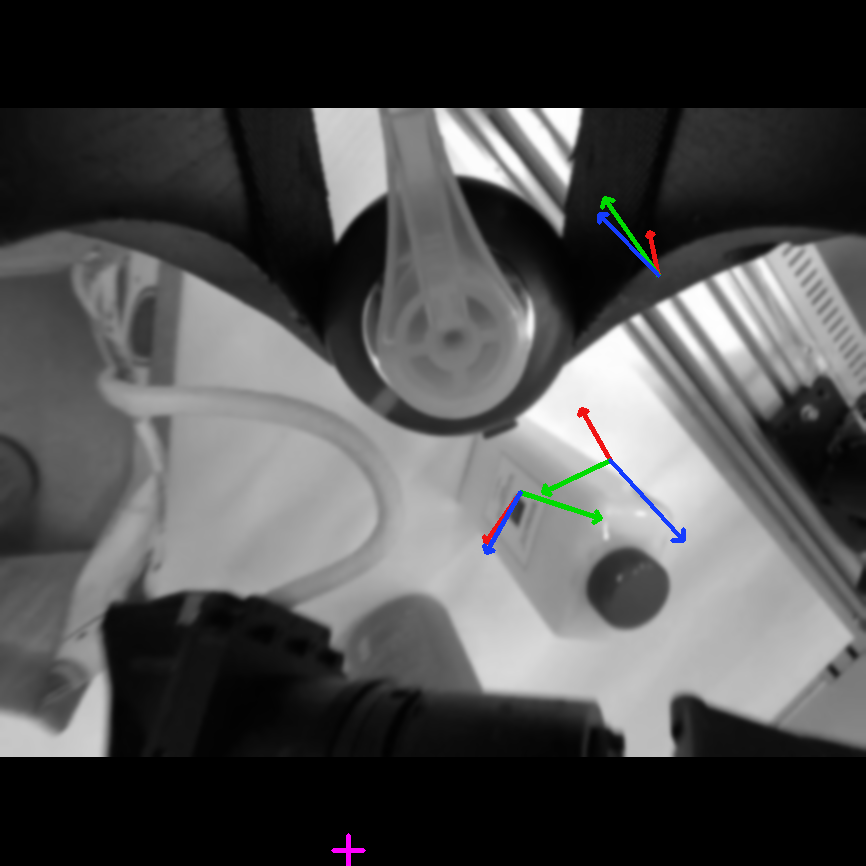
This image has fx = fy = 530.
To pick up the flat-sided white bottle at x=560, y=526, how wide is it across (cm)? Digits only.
7.8

